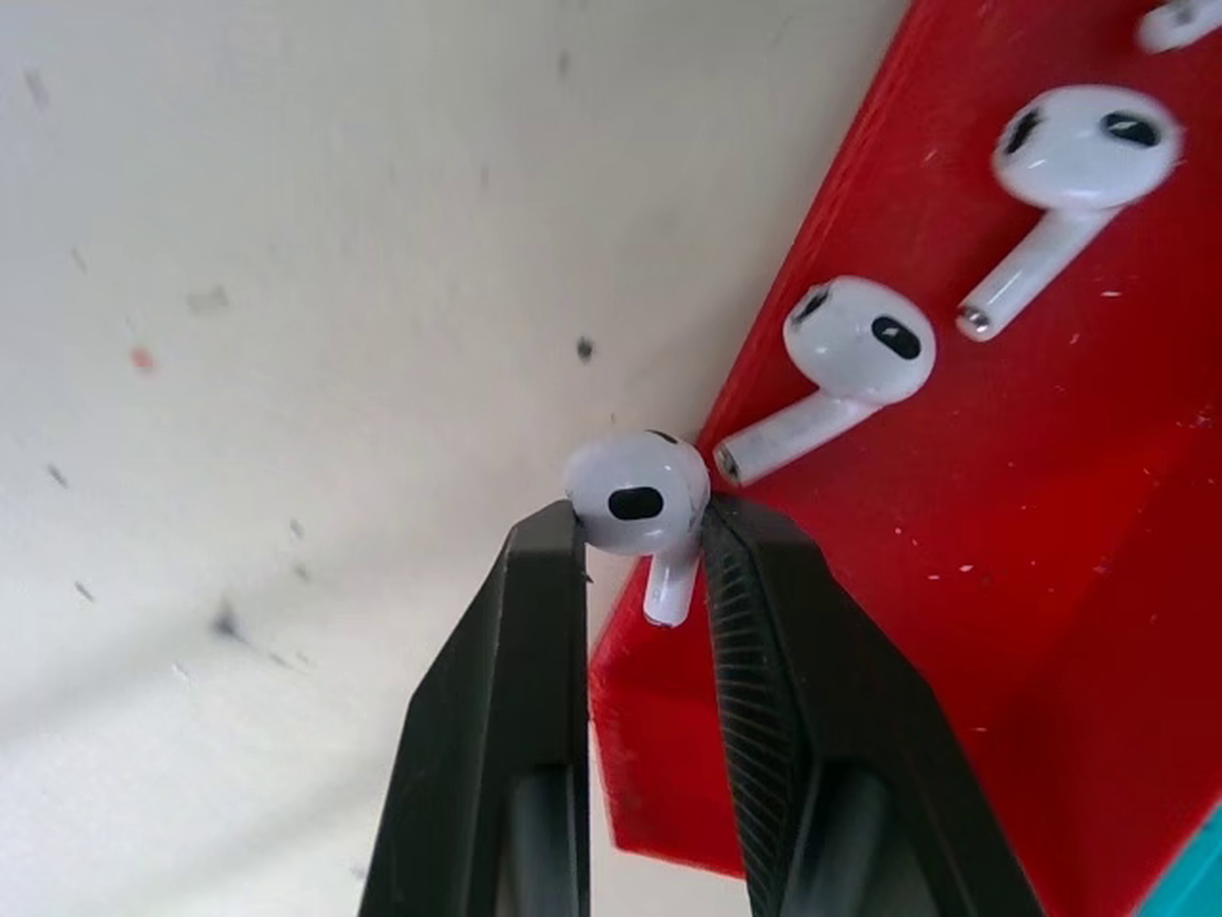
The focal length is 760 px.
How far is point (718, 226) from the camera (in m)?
0.11
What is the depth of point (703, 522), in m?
0.10
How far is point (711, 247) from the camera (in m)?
0.11
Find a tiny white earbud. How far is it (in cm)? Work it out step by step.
Pixel: (638, 507)
Edges: (601, 548), (708, 502)
Span in the image = sqrt((708 - 601)**2 + (548 - 502)**2) = 116 px
True span ~ 1.5 cm
Distance = focal length * true span / span in the image = 760 * 1.5 / 116 = 9.8 cm
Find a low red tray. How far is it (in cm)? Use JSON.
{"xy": [995, 574], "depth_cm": 13.4}
